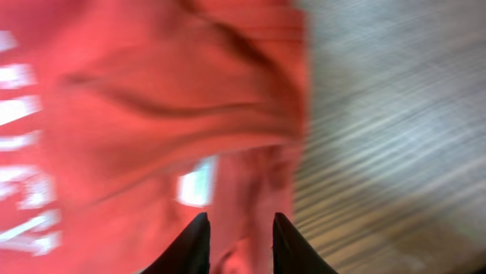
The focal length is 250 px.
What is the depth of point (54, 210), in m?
0.159
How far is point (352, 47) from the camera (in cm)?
16.7
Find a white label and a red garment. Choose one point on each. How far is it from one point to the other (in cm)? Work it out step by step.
White label: at (196, 182), depth ≈ 17.2 cm
Red garment: at (150, 84), depth ≈ 15.7 cm
Difference in the image plane ≈ 7.0 cm
Depth difference = 17.2 - 15.7 = 1.5 cm
Total distance = √(difference in the image plane² + depth difference²) = √(7.0² + 1.5²) = 7.2 cm
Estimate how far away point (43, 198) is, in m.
0.157
